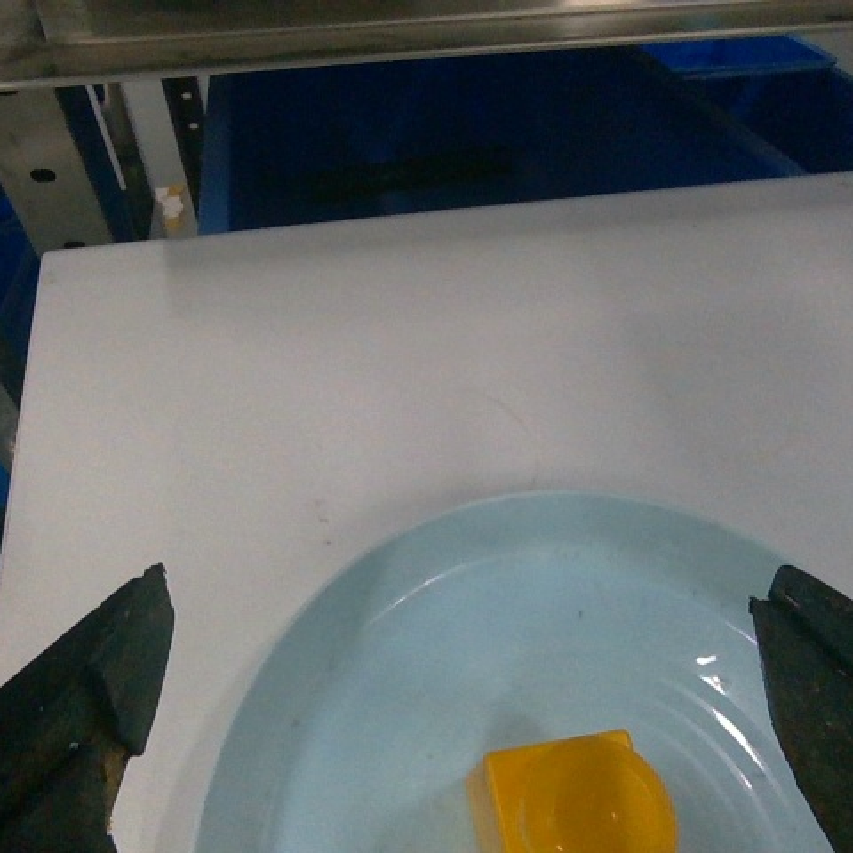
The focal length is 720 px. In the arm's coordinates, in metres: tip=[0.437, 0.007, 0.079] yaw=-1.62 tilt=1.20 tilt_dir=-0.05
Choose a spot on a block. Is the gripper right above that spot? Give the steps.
Block: at (576, 802)
Spot straight below the gripper: (436, 776)
Error right in the image: about 0.022 m
Error up in the image: about -0.017 m
Image right, in the arm's axes = (cos(yaw), sin(yaw)) = (cos(-1.62), sin(-1.62)) = (-0.049, -0.999)
Image up, in the arm's axes = (-sin(yaw), cos(yaw)) = (0.999, -0.049)
Move = error right * image right + error up * image up = 0.022 * (-0.049, -0.999) + (-0.017) * (0.999, -0.049) = (-0.018, -0.021) m
Goal = tip + move = (0.437, 0.007) + (-0.018, -0.021) = (0.419, -0.014) m
Distance to move = sqrt((-0.018)^2 + (-0.021)^2) = 0.028 m
Lined up (within 0.02 m)? 0.028 >= 0.02, so no
